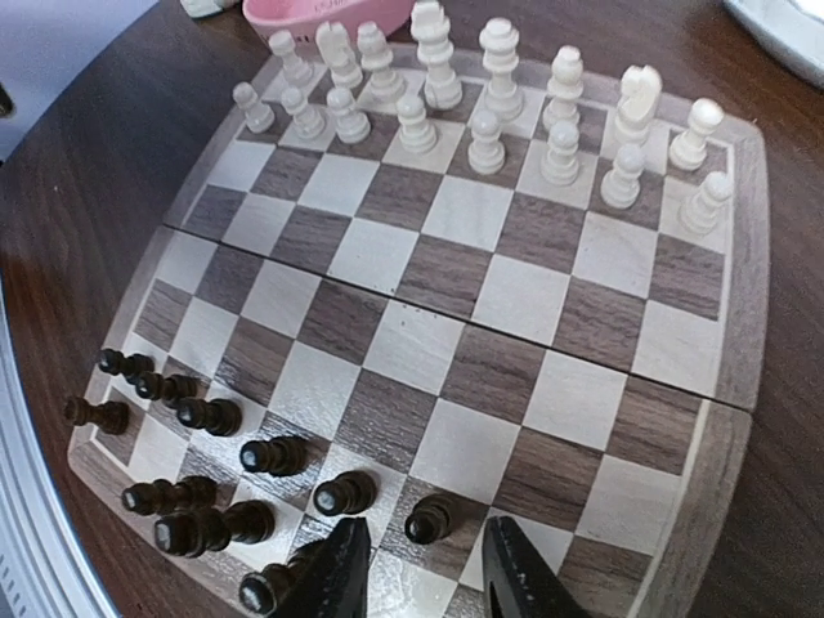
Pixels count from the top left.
[INFO] alignment offset from the tool axis to the pink cat-eared bowl at (264, 22) (centimetres): left: 10 and up: 16
[INFO] side shift to align with the board at (531, 350) (centimetres): right: 4
[INFO] hand-frame displacement to the pale chessmen at (688, 148) (centimetres): right: 11, up: 9 and forward: 10
